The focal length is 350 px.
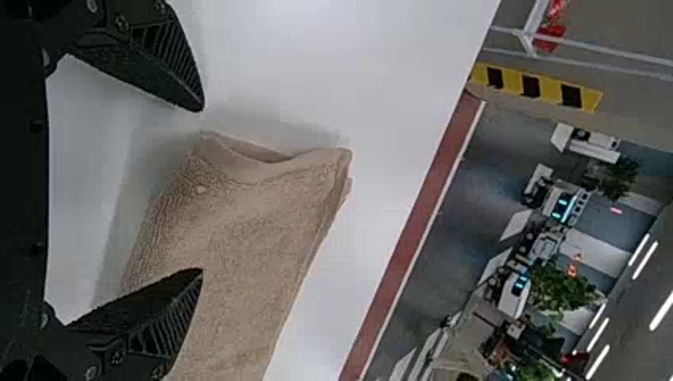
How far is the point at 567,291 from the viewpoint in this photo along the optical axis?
301.99 inches

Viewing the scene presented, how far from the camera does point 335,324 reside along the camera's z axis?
0.46m

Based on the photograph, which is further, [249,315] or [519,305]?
[519,305]

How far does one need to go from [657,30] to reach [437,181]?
1576mm

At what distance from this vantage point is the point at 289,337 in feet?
1.26

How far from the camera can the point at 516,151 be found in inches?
167.99

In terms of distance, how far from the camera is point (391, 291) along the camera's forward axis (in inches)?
121.33

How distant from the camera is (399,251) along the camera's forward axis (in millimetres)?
2822

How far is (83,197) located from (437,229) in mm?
3302

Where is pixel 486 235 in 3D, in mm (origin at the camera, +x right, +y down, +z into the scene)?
(2192, 683, 5019)

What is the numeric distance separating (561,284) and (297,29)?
30.851ft

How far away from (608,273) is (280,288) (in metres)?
14.74

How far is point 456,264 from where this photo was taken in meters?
4.40

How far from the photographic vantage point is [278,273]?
0.997 ft

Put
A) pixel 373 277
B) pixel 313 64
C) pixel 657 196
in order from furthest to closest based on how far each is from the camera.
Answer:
pixel 657 196 → pixel 373 277 → pixel 313 64

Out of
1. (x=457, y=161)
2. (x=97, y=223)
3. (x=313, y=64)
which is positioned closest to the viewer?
(x=97, y=223)

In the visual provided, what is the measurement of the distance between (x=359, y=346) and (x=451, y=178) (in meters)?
1.70

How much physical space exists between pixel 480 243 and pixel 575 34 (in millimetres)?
3749

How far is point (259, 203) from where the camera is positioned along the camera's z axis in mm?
253

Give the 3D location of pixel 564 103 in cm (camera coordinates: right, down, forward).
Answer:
(110.6, -41.4, 165.7)

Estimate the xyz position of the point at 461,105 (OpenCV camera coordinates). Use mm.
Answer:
(907, -610, 2501)

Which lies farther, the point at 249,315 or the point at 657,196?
the point at 657,196

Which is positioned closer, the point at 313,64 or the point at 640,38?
the point at 313,64
